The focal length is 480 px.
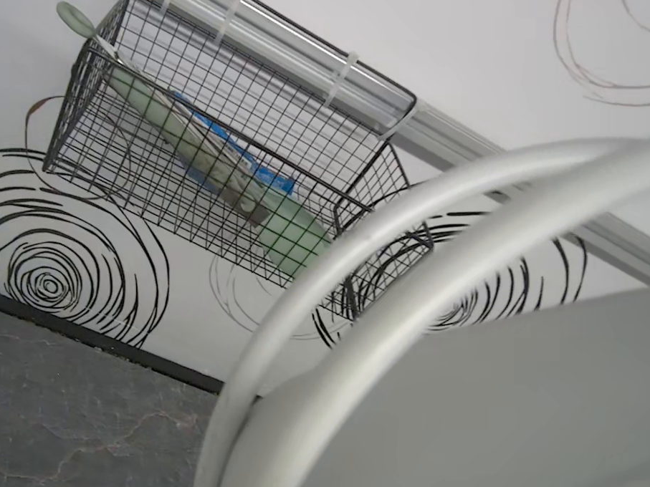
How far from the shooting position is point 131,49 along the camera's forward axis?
1.310ft

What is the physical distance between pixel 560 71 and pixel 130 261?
0.486m

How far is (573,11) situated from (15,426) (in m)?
0.640

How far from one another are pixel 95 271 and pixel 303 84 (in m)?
0.342

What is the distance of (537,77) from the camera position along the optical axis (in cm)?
50.1

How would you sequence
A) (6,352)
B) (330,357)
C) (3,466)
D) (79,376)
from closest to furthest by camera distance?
1. (330,357)
2. (3,466)
3. (6,352)
4. (79,376)

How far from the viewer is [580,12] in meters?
0.474

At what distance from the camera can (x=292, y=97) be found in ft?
1.477

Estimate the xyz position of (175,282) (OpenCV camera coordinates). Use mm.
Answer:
(-196, 48, 595)

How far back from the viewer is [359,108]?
455mm

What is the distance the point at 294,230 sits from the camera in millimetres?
350

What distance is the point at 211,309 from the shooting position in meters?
0.624

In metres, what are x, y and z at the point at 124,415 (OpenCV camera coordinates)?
(-0.239, 0.193, 0.531)

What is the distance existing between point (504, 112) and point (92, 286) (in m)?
0.501

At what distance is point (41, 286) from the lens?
1.843ft

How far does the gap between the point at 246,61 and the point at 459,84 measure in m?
0.201

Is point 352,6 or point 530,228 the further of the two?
point 352,6

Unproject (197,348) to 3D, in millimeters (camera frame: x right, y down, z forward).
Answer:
(-183, 140, 655)

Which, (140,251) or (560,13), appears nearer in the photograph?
(560,13)

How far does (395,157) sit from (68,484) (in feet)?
1.514

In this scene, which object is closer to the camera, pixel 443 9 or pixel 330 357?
pixel 330 357

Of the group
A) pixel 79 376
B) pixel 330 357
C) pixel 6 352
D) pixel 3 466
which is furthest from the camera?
pixel 79 376

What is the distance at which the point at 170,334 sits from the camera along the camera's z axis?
25.00 inches
